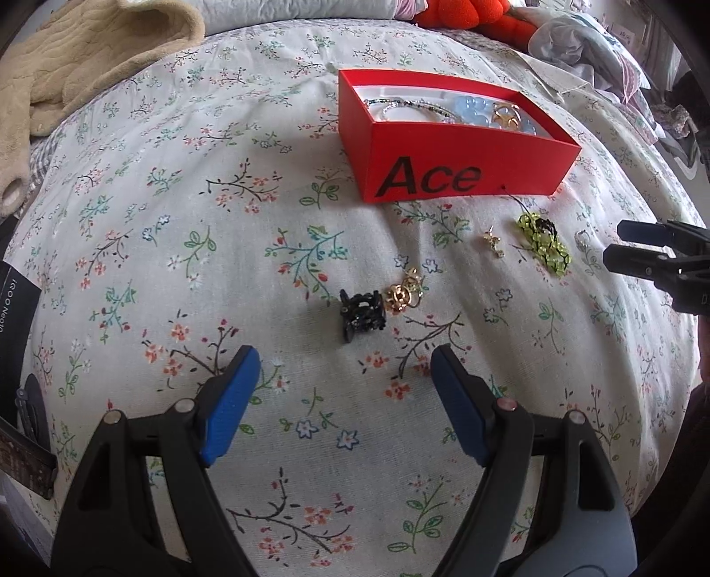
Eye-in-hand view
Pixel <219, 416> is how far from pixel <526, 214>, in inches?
It comes to 8.0 inches.
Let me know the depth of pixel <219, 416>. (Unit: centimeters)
About 7.1 centimeters from the camera.
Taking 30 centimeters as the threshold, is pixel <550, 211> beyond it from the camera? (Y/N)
N.
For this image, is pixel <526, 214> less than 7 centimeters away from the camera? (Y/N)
N.
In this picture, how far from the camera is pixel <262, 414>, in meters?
Maybe 0.107 meters.
